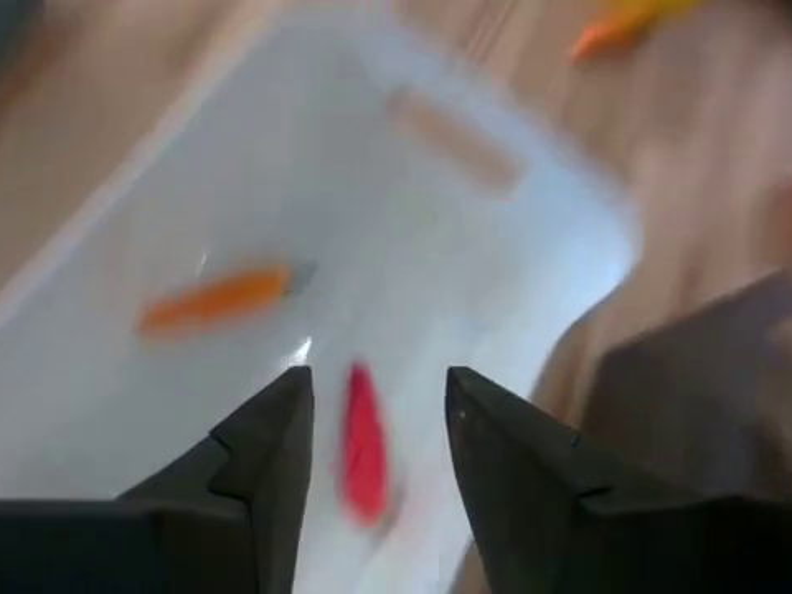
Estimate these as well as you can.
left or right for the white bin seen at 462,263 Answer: The answer is right.
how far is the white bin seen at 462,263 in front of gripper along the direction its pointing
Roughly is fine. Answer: 15 centimeters forward.
